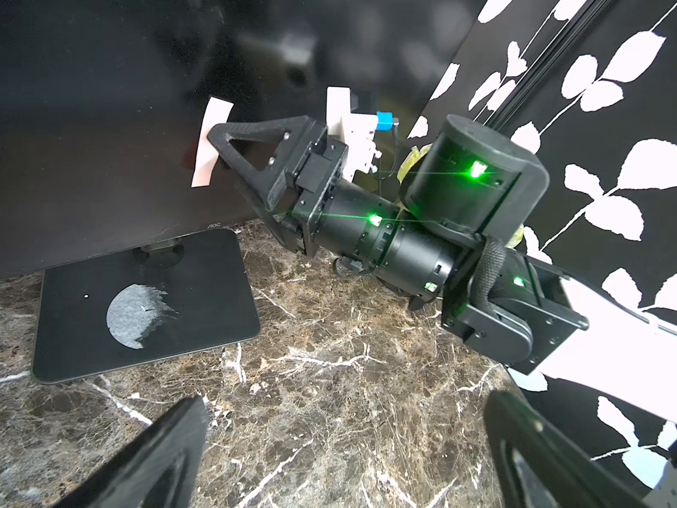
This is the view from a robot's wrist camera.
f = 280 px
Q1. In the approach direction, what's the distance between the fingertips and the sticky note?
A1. Approx. 7.9 inches

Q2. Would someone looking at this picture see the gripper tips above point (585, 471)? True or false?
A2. True

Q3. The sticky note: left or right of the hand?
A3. Left

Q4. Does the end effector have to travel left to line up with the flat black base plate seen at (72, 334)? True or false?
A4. True

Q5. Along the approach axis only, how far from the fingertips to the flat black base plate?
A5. Approx. 7.7 inches

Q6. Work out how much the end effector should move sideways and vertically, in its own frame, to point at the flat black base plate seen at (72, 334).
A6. Left 12.6 inches, then down 6.0 inches

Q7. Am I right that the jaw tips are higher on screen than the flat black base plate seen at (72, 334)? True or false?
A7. False

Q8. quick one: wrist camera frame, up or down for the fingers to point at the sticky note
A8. Up

